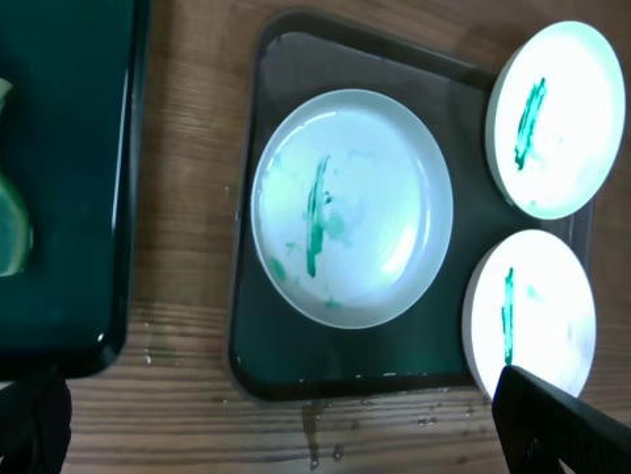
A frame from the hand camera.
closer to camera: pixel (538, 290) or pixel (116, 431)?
pixel (116, 431)
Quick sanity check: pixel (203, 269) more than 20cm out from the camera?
yes
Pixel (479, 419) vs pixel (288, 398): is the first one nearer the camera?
no
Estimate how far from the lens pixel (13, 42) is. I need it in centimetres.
23.9cm
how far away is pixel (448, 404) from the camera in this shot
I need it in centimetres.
41.8cm
